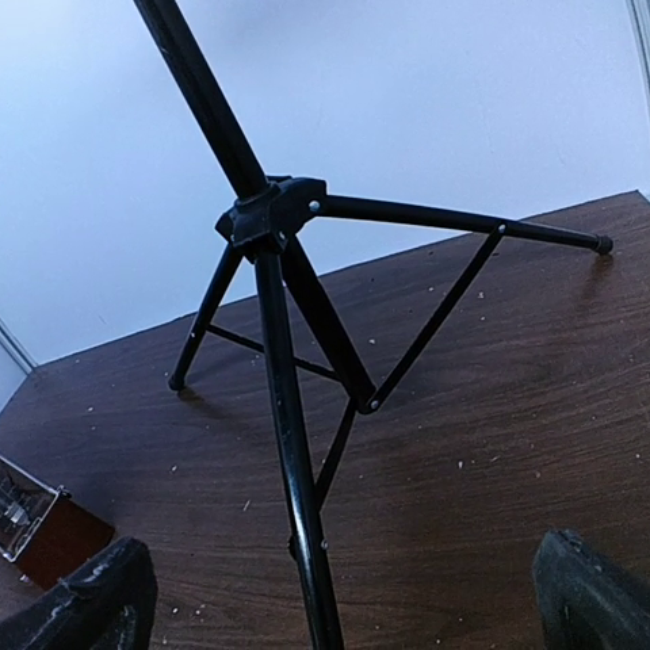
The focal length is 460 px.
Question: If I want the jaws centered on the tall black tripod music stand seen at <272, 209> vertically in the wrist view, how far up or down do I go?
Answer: 1.9 inches up

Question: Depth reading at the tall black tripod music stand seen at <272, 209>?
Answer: 8.9 inches

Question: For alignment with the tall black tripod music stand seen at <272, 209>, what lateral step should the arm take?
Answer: 1.4 inches to the left

